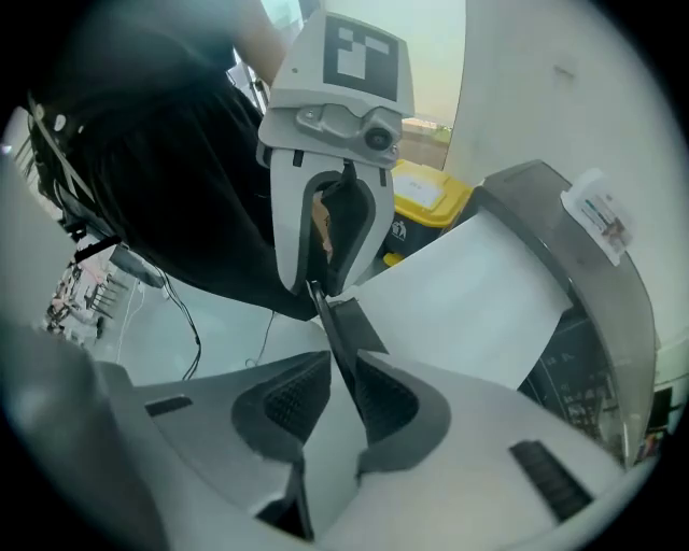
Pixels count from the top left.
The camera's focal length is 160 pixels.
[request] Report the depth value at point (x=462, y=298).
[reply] 13.5 cm
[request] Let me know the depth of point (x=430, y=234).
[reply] 62.0 cm
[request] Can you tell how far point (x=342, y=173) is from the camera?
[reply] 11.4 cm
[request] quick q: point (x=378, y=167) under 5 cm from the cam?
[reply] No
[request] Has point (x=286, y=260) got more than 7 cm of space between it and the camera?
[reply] Yes
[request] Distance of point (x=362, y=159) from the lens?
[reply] 10.3 cm
